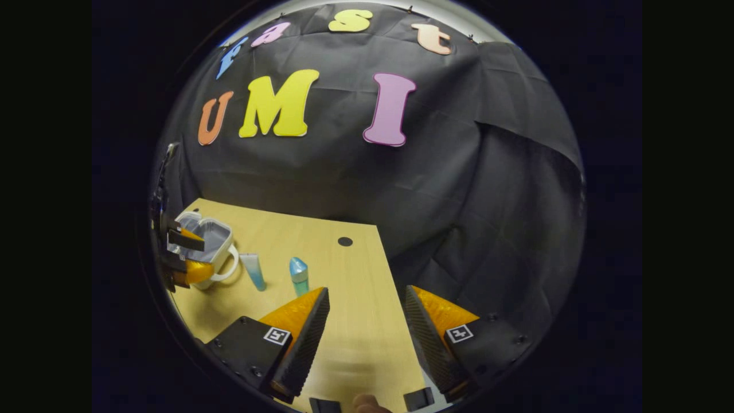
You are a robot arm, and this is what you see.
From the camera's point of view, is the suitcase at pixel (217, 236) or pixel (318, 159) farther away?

pixel (318, 159)

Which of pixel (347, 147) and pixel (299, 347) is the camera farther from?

pixel (347, 147)

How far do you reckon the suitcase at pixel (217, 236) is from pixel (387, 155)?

0.719m

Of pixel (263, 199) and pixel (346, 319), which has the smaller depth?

pixel (346, 319)

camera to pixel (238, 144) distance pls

0.591m

